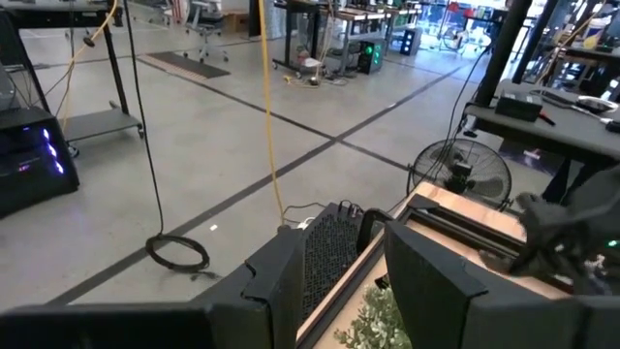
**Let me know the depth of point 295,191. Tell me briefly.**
Approximately 2.14 m.

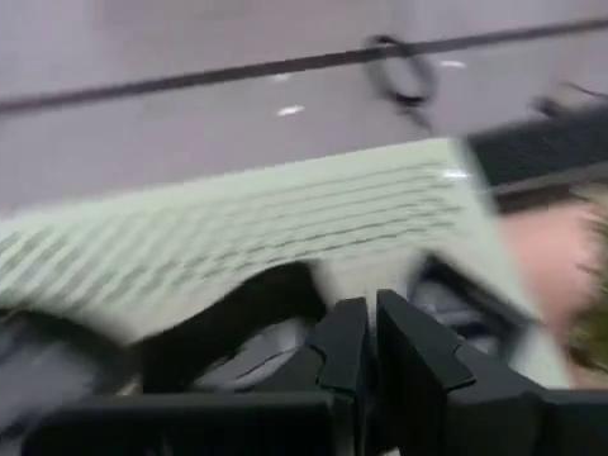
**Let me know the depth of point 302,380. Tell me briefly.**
Approximately 0.06 m.

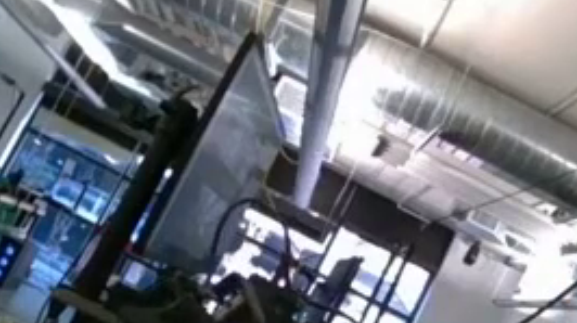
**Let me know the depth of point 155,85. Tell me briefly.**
Approximately 5.01 m.

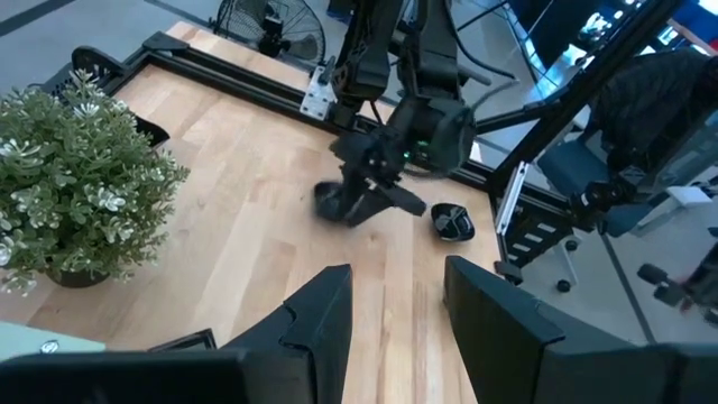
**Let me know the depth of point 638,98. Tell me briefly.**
Approximately 1.68 m.

